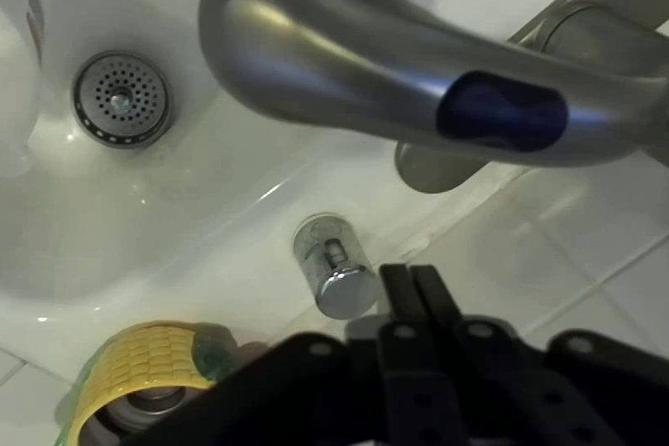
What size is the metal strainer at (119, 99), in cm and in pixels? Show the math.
Physical size ≈ 8.0 cm
Edges: (73, 99), (169, 99)
Apparent size = 169 − 73 = 96 px
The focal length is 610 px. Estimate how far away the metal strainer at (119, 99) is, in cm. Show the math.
Distance from the camera = focal length × physical size ÷ apparent size = 610 × 8.0 ÷ 96 = 50.8 cm
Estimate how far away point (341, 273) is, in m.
0.367
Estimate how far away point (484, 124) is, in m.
0.157
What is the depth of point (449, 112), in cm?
15.3
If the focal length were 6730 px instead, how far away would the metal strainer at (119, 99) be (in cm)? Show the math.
Distance from the camera = focal length × physical size ÷ apparent size = 6730 × 8.0 ÷ 96 = 560.8 cm
